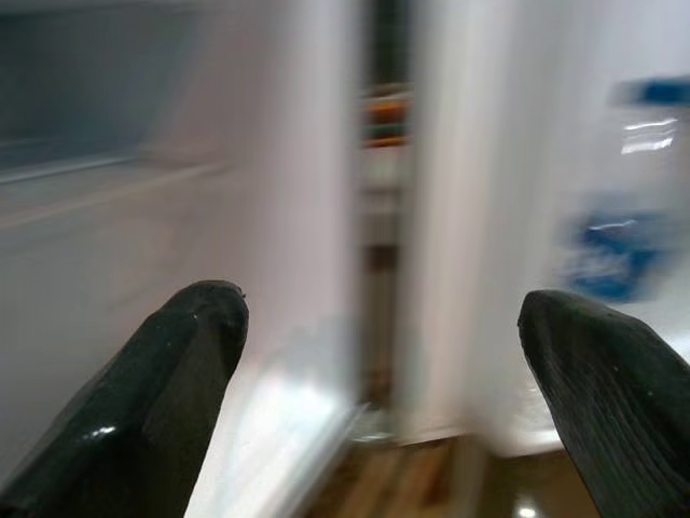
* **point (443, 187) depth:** 280 mm
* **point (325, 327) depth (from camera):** 367 mm
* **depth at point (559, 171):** 240 mm
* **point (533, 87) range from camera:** 234 mm
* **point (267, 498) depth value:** 267 mm
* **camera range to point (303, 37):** 285 mm
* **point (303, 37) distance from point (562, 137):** 172 mm
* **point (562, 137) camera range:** 234 mm
